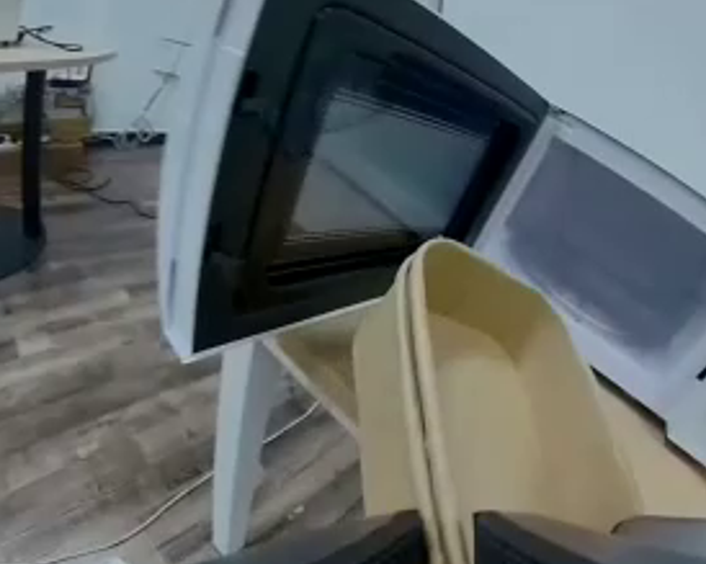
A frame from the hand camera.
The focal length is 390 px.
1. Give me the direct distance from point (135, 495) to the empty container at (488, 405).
Just about 107.1cm.
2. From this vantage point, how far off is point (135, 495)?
88.5cm from the camera.
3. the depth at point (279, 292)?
28.9cm.
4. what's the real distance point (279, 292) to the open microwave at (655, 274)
Straight line: 61.5cm.
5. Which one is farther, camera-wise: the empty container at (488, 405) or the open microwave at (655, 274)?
The open microwave is the more distant one.
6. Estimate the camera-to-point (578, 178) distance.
About 59.7cm.
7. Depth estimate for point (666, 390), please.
It's 35.7cm away.
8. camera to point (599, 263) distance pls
That's 60.0cm.
